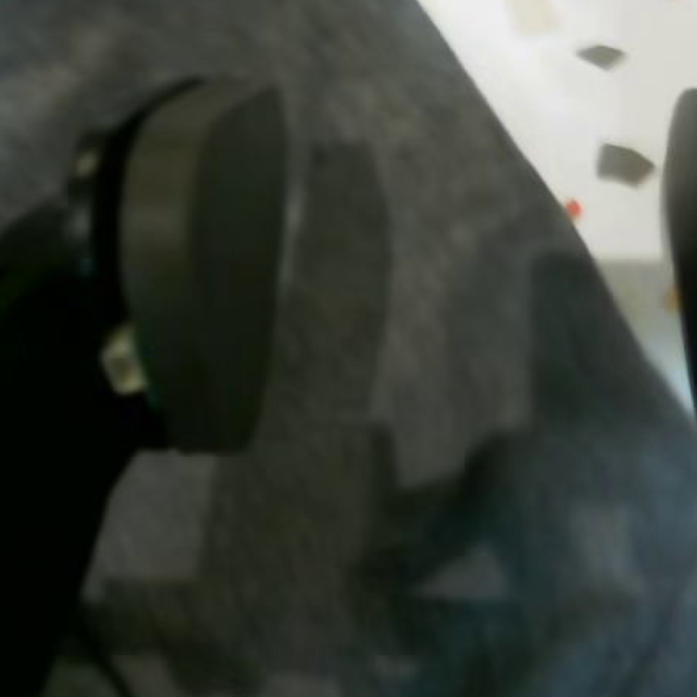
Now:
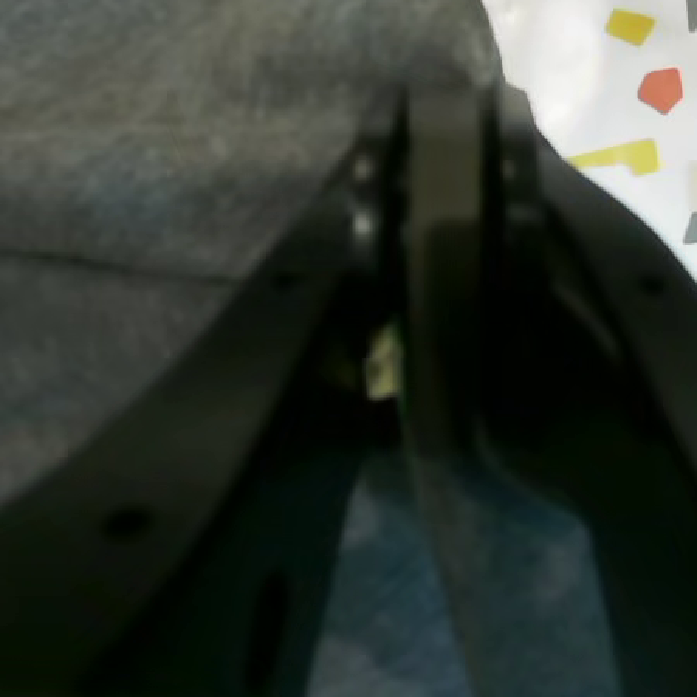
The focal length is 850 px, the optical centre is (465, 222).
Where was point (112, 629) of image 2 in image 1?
on the gripper
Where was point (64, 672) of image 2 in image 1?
on the gripper
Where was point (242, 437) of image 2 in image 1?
on the gripper
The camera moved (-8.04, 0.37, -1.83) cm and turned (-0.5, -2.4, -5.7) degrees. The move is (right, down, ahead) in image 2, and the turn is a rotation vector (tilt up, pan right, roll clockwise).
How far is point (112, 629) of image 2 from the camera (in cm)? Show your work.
Match in image 1: it moves with the camera, so can't triangulate
Estimated depth ~ 4.9 cm
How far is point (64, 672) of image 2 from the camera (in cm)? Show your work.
Match in image 1: it moves with the camera, so can't triangulate
Estimated depth ~ 4.6 cm
